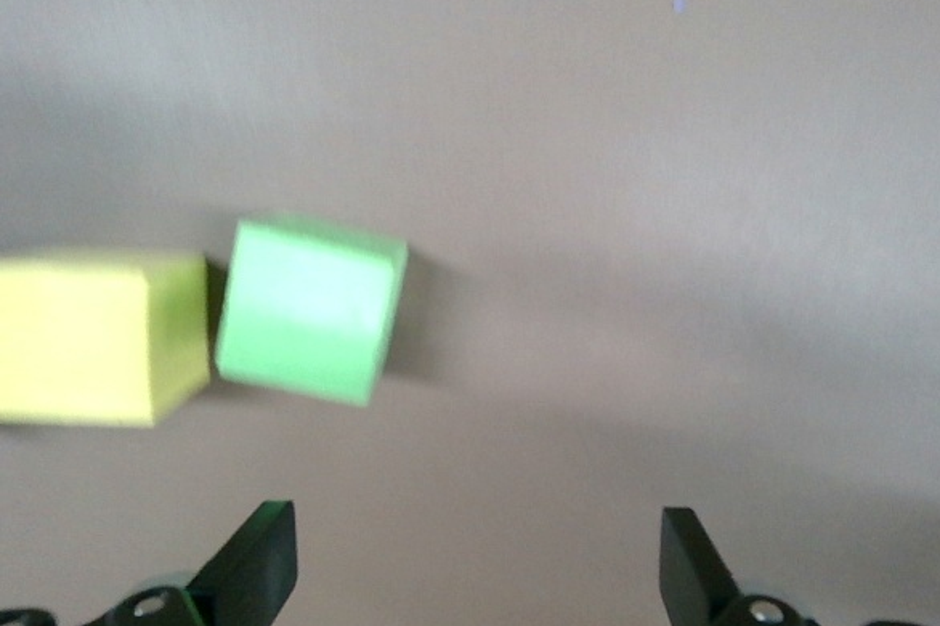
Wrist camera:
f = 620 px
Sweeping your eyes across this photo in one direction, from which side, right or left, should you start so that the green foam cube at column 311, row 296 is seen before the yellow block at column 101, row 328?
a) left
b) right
b)
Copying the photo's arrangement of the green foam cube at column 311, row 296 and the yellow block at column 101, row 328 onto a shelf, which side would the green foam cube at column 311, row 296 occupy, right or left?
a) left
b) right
b)
